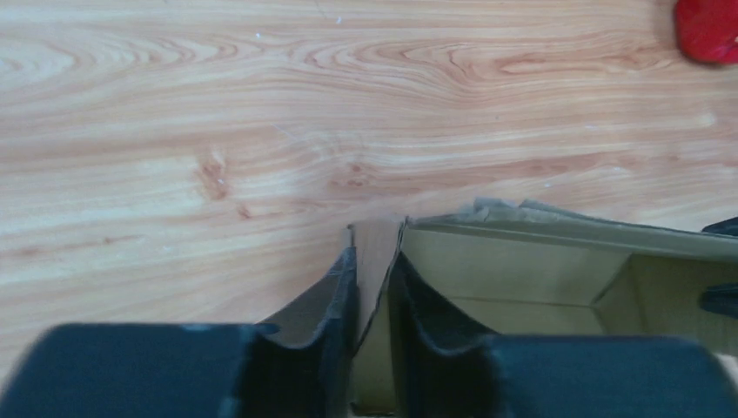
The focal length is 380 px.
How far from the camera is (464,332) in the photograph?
74mm

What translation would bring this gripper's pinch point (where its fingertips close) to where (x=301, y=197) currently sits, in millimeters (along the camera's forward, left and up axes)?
(95, 47, 27)

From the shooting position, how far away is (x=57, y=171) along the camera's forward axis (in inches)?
8.68

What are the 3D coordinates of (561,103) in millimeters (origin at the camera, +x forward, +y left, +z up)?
(314, -156, 92)

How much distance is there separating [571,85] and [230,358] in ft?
1.195

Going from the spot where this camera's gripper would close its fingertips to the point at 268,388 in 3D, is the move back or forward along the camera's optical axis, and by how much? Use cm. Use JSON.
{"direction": "back", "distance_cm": 11.3}

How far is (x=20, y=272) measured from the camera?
20.0 centimetres

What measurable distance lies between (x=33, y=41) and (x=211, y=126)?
12.8 cm

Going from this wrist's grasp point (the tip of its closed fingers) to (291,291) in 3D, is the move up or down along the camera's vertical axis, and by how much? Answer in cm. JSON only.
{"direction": "down", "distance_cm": 3.0}

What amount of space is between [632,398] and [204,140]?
0.259m

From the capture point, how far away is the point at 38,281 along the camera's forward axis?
200mm

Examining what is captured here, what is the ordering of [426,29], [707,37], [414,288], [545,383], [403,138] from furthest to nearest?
1. [707,37]
2. [426,29]
3. [403,138]
4. [414,288]
5. [545,383]

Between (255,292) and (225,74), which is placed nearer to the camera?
(255,292)

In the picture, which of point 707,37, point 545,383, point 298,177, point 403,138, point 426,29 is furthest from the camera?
point 707,37

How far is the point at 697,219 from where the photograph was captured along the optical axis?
0.301 m

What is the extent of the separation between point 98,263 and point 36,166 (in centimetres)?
7.2

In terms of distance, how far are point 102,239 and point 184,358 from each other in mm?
230

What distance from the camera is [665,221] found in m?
0.294

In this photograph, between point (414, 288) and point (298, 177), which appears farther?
point (298, 177)

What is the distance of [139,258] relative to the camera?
0.701 ft

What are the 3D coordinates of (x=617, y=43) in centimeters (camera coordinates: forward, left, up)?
(35.2, -22.9, 15.9)

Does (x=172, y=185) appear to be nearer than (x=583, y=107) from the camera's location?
Yes

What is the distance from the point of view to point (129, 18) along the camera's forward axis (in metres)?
0.263

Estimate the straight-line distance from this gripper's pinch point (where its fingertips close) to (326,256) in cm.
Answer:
9.1

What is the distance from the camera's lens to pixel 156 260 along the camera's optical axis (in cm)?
21.5

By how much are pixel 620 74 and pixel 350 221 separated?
0.948 ft

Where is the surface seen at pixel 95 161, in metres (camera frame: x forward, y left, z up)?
(0.226, 0.171, 0.031)
